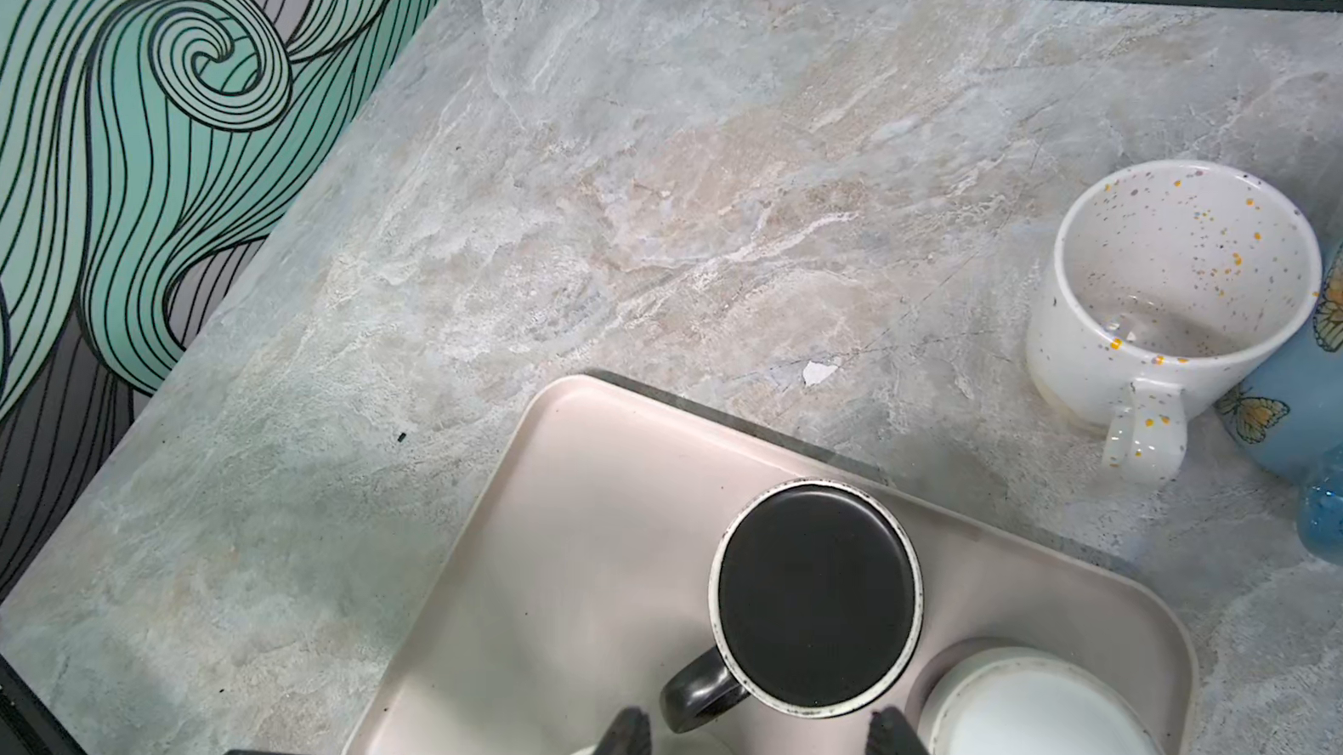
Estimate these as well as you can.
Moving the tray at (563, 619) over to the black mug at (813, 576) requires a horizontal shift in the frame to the right.
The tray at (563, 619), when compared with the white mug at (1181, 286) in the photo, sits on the left.
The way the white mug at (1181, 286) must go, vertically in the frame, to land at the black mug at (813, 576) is down.
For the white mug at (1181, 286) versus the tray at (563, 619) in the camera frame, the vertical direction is up.
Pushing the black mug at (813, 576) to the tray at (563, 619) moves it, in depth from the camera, farther
